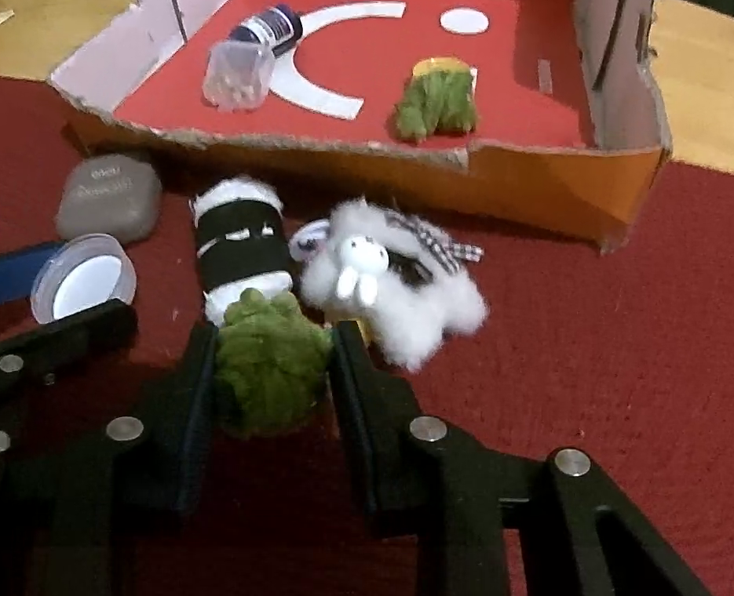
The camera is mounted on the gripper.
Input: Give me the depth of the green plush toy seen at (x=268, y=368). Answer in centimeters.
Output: Around 10.6 cm.
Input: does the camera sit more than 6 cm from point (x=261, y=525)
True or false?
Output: true
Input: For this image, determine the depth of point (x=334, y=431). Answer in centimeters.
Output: That's 15.2 cm.
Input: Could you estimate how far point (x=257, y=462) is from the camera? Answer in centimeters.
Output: Around 14.6 cm.
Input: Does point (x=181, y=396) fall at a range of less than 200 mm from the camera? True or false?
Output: true
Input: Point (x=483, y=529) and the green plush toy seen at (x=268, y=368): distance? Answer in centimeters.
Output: Approximately 6.1 cm.
